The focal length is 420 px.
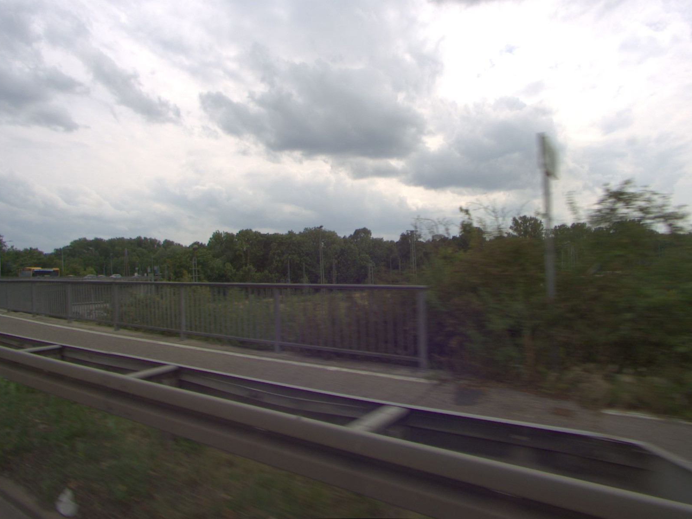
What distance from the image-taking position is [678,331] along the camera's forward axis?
3921 millimetres

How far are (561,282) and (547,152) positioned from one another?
1.38 meters

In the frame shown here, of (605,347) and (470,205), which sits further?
(470,205)

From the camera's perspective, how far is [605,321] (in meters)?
4.25

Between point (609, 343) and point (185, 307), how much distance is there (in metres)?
6.59

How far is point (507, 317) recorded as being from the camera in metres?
4.80

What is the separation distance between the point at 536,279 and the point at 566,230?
746 millimetres

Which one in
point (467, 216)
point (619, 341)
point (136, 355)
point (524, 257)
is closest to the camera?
point (619, 341)

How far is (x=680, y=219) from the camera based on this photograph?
16.2 ft

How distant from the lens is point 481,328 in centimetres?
501

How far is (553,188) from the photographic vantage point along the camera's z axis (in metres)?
4.53

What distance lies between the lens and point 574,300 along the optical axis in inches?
178

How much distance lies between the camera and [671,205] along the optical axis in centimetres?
509

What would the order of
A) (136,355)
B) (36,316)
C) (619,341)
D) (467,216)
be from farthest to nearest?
(36,316)
(467,216)
(136,355)
(619,341)

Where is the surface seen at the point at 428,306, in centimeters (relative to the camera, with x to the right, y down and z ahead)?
(109, 60, 552)

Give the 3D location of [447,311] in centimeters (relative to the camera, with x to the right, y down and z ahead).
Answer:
(135, 67, 558)

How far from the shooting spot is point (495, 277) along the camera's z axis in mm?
4990

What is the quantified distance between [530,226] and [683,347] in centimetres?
701

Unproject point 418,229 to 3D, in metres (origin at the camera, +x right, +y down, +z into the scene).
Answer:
(1.96, -0.79, 11.35)

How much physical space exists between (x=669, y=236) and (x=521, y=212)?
6.17 m

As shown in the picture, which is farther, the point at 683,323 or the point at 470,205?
the point at 470,205

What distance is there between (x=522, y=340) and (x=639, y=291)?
1.31 m

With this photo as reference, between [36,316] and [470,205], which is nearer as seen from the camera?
[470,205]
